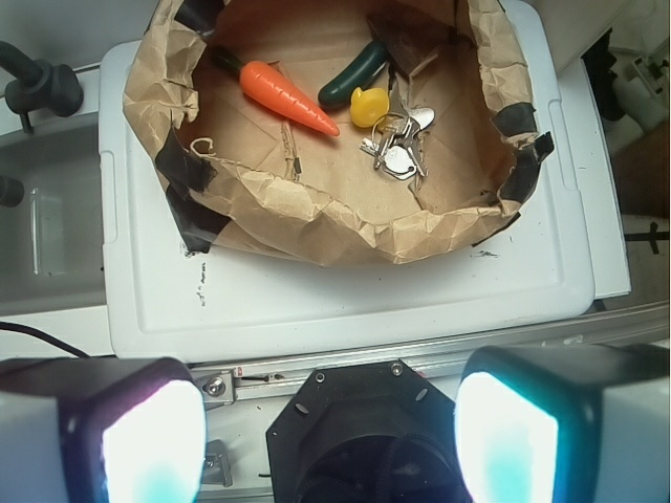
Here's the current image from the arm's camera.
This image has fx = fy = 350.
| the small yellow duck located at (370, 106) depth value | 28.1 cm |
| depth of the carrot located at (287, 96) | 28.4 cm |
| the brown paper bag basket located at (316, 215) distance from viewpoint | 19.0 cm |
